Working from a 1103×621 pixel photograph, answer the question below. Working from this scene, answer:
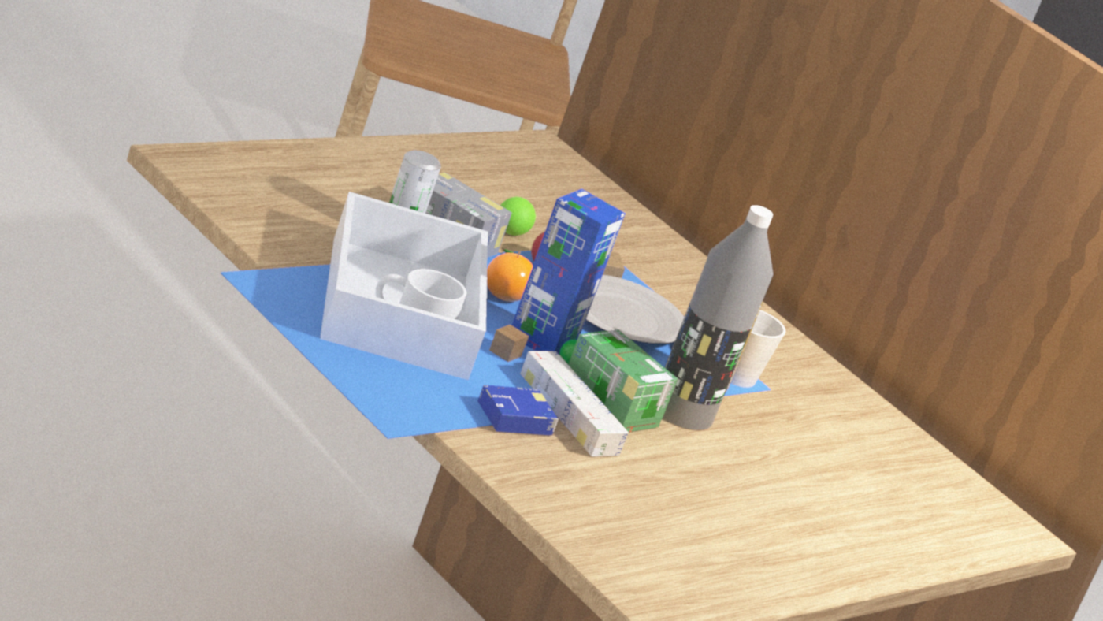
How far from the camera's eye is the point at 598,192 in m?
4.166

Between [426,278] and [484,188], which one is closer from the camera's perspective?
[426,278]

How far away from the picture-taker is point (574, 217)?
354.1 cm

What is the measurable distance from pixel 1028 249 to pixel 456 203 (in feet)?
2.618

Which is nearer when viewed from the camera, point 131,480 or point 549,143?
point 549,143

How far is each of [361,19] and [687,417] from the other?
3459 mm

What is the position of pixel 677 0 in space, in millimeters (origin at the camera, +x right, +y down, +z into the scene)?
(194, -479, 4143)

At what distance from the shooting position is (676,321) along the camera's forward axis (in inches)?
150.09

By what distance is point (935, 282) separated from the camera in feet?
12.491

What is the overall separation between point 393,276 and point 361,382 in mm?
193

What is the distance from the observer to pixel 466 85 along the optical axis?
542.0 centimetres

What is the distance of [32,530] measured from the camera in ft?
14.413

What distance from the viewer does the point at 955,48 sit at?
3751mm

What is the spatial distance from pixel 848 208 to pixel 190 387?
1.542 meters

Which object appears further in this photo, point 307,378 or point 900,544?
point 307,378

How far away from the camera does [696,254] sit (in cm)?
407.9

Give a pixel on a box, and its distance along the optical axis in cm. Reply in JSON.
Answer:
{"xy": [623, 378], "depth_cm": 348.1}

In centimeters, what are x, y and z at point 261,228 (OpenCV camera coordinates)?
(-39.8, -11.3, 368.9)
